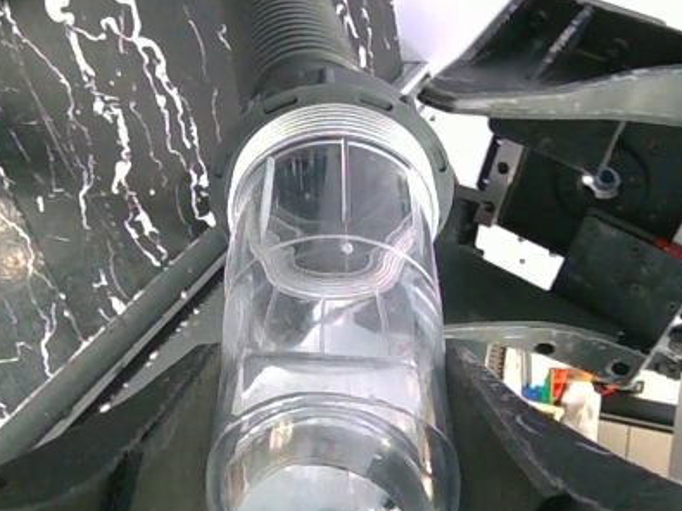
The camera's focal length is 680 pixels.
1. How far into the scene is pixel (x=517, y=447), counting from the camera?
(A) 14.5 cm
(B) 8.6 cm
(B)
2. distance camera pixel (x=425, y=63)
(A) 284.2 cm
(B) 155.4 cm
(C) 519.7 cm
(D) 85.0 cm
(D)
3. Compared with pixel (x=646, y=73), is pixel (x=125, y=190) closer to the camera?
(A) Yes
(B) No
(B)
